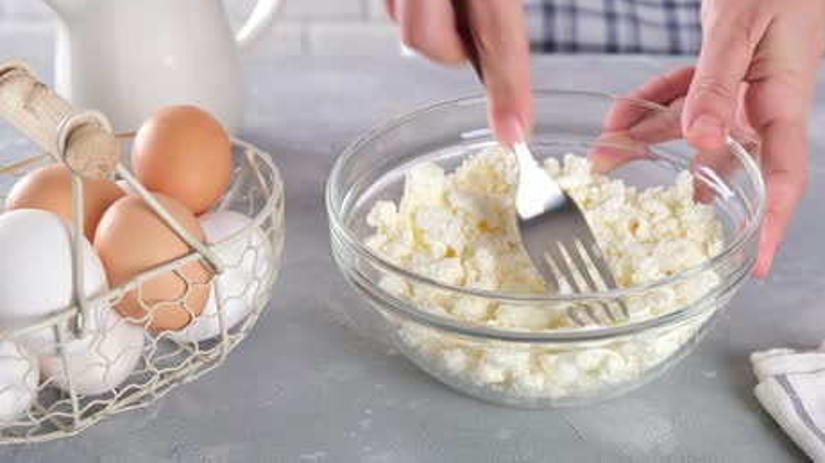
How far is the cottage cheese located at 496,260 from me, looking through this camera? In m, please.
0.77 m
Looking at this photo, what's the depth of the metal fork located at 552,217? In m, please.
0.78 m
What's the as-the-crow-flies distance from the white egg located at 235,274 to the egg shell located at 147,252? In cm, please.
5 cm
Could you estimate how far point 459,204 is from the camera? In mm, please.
793 mm
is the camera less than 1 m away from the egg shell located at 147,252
yep
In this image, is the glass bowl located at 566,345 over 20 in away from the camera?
yep
